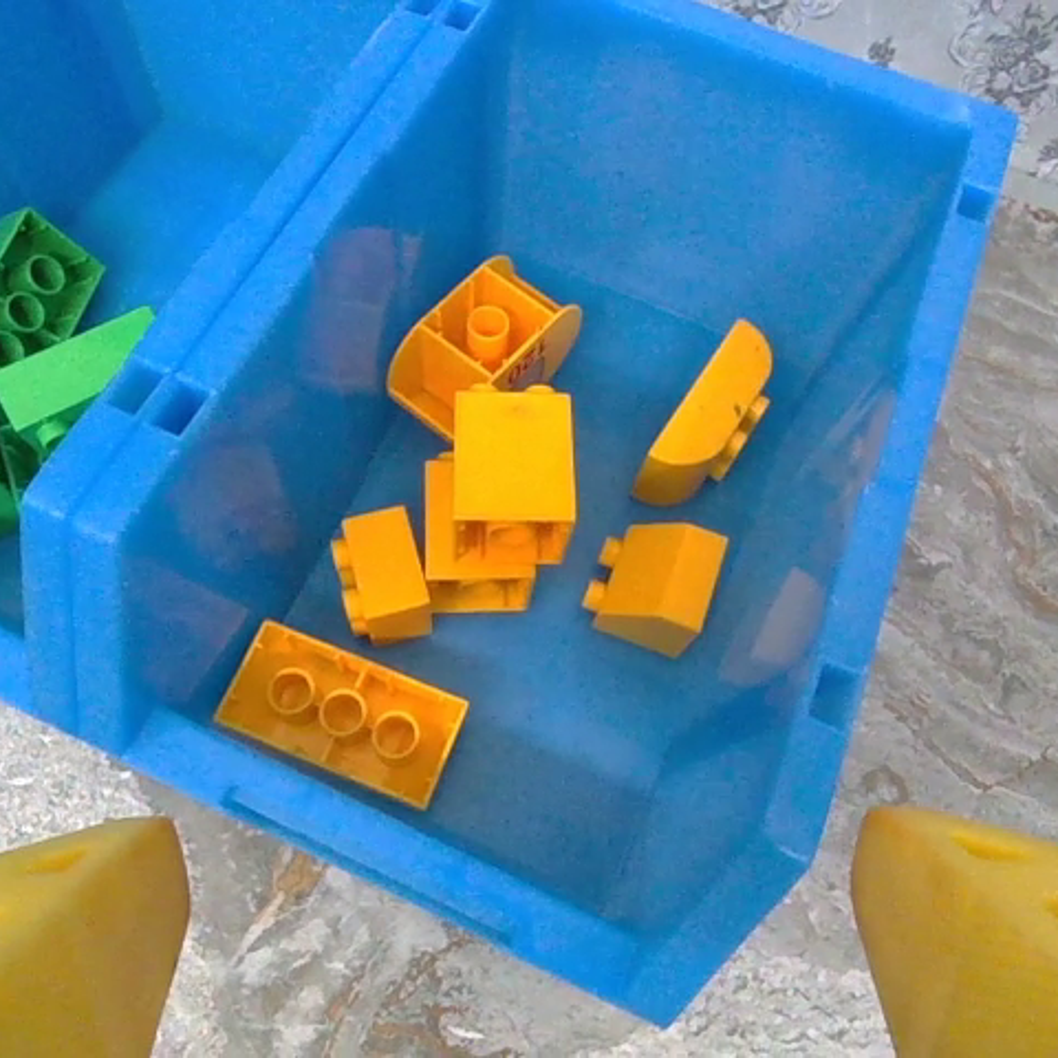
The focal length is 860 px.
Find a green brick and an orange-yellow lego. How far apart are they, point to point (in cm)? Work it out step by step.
Green brick: pixel (40, 391), depth: about 23.6 cm
Orange-yellow lego: pixel (311, 699), depth: about 23.8 cm
Gap across the image: about 11.3 cm
Depth gap = 23.8 - 23.6 = 0.2 cm
Straight-line distance = sqrt(gap across the image^2 + depth gap^2) = sqrt(11.3^2 + 0.2^2) = 11.3 cm
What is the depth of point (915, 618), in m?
0.289
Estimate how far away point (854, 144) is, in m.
0.237
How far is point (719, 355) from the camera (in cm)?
28.0
